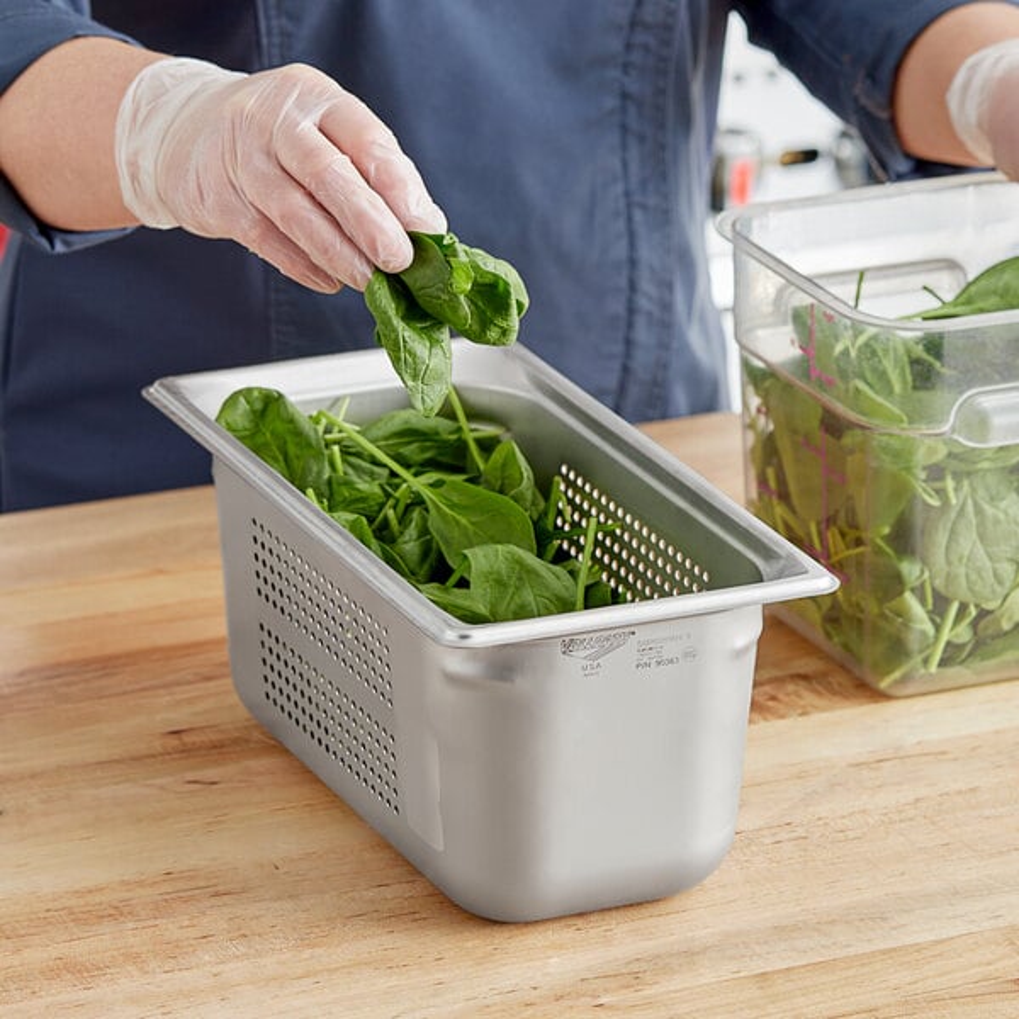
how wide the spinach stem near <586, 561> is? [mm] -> 4 millimetres
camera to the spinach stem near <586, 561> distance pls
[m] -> 1.350 metres
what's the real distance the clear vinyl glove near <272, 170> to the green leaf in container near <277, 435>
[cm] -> 15.3 centimetres
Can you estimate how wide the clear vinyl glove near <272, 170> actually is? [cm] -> 8.7 centimetres
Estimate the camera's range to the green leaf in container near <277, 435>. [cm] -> 142.9 centimetres
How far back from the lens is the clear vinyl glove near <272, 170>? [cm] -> 133.3 centimetres
